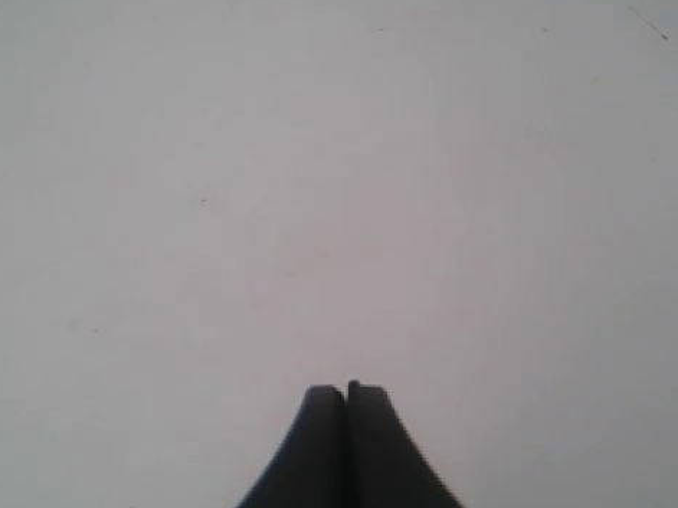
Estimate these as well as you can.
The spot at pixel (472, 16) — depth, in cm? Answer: Maybe 39.7 cm.
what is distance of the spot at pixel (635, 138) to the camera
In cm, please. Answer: It's about 31.8 cm away.
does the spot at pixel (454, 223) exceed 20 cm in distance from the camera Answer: Yes.
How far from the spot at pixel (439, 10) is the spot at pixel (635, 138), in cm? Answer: I get 14.3 cm.
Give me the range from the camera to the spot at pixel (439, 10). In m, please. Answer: The depth is 0.403 m.
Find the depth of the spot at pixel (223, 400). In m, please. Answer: 0.246 m from the camera.
